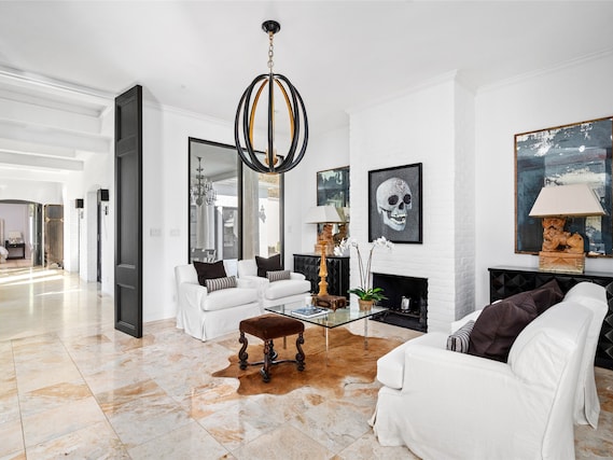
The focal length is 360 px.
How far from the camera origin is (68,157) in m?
8.34

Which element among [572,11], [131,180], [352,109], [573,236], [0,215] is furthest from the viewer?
[0,215]

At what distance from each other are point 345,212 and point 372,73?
7.81 feet

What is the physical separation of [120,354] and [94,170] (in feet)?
19.0

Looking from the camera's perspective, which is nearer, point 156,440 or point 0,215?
point 156,440

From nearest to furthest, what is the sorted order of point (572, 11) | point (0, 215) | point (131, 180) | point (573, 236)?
point (572, 11) < point (573, 236) < point (131, 180) < point (0, 215)

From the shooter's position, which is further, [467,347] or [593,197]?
[593,197]

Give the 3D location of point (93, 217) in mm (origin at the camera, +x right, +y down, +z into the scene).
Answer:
(-4988, -301, 8282)

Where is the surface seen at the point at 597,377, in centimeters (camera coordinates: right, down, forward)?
(243, 123, 302)

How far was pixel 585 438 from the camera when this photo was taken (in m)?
2.14

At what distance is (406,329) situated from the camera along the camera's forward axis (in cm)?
444

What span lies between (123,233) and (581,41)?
17.3 feet

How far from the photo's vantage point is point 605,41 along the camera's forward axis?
11.0 feet

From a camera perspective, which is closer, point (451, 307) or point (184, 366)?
point (184, 366)

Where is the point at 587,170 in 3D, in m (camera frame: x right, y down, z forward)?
(2.81, -0.59, 3.61)

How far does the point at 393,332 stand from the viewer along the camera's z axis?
4308 mm

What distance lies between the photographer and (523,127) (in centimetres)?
405

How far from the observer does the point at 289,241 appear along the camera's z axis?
6512mm

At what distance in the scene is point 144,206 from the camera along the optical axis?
478 centimetres

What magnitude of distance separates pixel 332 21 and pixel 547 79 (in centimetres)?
254

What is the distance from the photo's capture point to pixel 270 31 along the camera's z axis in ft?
10.1

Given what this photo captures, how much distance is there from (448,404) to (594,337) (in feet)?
3.70

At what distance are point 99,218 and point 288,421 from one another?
7397 millimetres
